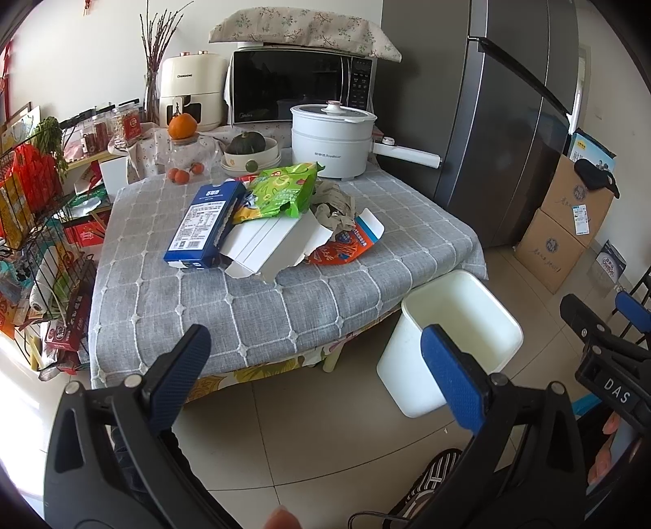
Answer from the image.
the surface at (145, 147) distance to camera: 633 mm
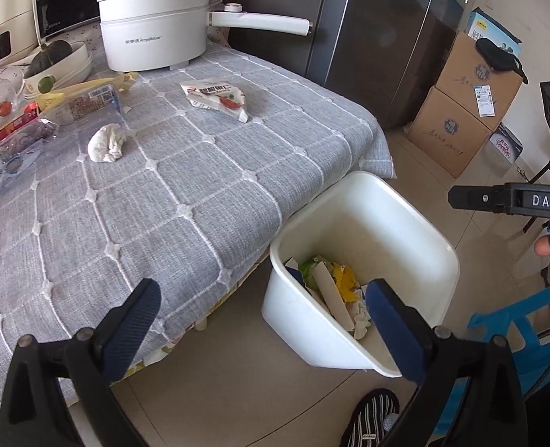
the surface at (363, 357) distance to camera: 198 mm
